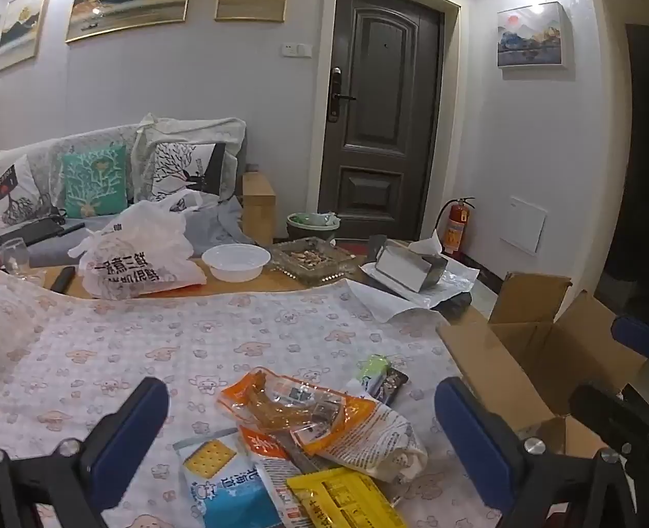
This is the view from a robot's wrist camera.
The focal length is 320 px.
Q1. Depth-wise, which is further back, the spot at pixel (77, 168) or the spot at pixel (339, 474)? Answer in JSON.
A1. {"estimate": "spot at pixel (77, 168)"}

Q2. How far is the spot at pixel (225, 100) from me, looking through this camera (feet)? Answer in JSON.
A2. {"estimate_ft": 5.1}

Q3. In this photo, does the spot at pixel (353, 78) lie less than 3 feet from the point the shot was taken from? Answer in JSON.
A3. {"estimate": false}

Q4. Which of these two is further from the camera: the spot at pixel (61, 256), the spot at pixel (49, 157)? Answer in JSON.
A4. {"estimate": "spot at pixel (49, 157)"}

